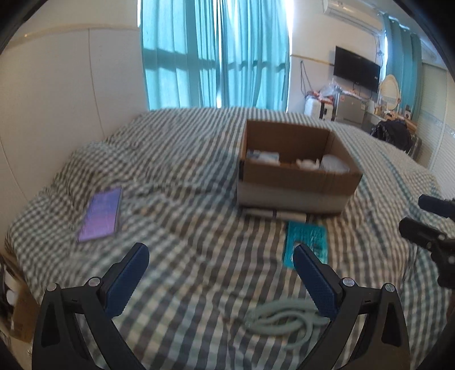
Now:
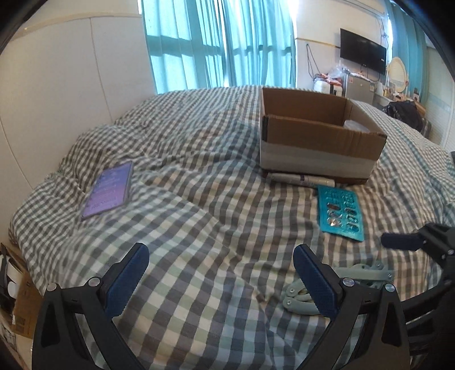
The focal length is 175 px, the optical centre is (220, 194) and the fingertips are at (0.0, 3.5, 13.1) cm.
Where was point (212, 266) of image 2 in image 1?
[187, 294]
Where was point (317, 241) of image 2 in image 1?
[279, 275]
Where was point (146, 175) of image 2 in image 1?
[134, 204]
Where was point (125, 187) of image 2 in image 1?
[115, 214]
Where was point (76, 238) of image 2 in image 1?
[75, 263]
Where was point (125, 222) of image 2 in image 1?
[116, 254]
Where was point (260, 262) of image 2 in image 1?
[229, 290]
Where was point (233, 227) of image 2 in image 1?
[207, 259]
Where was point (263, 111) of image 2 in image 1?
[244, 146]
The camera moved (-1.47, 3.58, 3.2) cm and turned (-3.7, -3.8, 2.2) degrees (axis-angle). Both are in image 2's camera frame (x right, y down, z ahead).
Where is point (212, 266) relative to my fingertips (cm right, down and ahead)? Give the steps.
Same point in image 1: (187, 294)
Lens distortion: too large to triangulate
Estimated depth ≈ 14.8 cm
Right of the camera ≈ -0.8 cm
Down from the camera ≈ 6.4 cm
Offset = (right, down, depth) − fingertips = (-0.8, 6.4, 14.8) − (0.0, 3.5, 13.1) = (-0.8, 2.9, 1.7) cm
Would closing now pinch that exact spot? no
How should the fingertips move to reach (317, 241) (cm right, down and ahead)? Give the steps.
Same point in image 1: (279, 275)
Lens distortion: too large to triangulate
Estimated depth ≈ 16.8 cm
Right of the camera ≈ 10.7 cm
Down from the camera ≈ 5.2 cm
Offset = (right, down, depth) − fingertips = (10.7, 5.2, 16.8) − (0.0, 3.5, 13.1) = (10.7, 1.7, 3.7) cm
Would closing now pinch that exact spot? no
